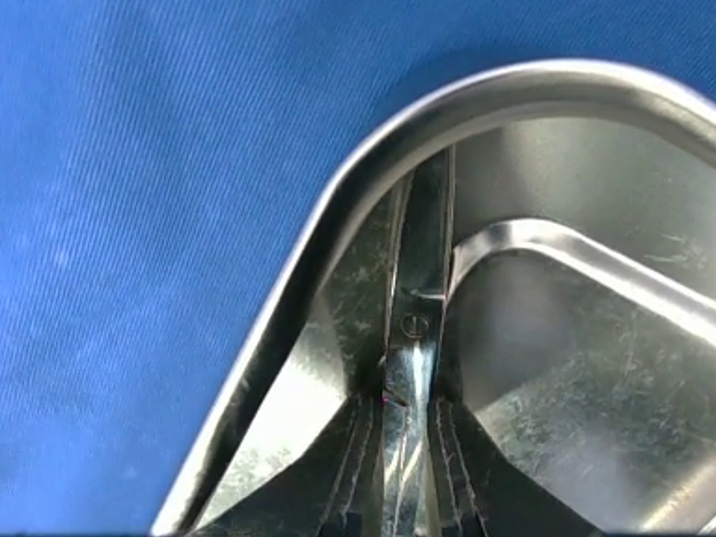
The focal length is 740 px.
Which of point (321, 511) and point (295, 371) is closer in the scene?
point (321, 511)

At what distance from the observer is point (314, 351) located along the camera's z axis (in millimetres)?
137

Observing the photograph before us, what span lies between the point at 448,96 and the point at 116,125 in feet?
0.169

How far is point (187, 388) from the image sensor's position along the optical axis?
0.465ft

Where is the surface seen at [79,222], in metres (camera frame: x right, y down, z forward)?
(-0.046, -0.007, 0.125)

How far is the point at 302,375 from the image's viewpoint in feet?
0.461

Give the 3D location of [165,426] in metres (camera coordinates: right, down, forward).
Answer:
(-0.038, 0.031, 0.146)

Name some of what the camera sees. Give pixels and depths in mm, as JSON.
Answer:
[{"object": "thin polished instrument", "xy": [414, 297], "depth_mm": 130}]

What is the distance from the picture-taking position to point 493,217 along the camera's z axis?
12.5 cm

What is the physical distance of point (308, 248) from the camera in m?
0.126

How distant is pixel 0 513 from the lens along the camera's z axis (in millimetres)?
157

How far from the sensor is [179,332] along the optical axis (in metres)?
0.136

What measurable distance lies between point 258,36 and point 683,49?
0.212ft

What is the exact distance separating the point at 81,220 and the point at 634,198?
3.65 inches

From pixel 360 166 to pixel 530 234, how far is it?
32mm

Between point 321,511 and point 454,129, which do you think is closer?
point 321,511

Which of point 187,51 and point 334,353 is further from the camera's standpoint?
point 334,353

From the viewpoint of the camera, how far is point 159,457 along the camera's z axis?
0.493ft
